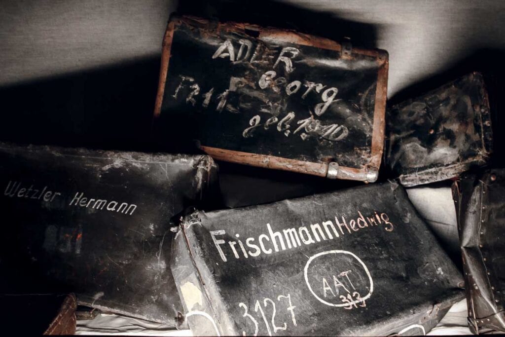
| length estimate for the suitcase at pixel <273, 97> (m) | 0.6 |
| the suitcase at pixel <273, 97> depth (m) | 1.3 |
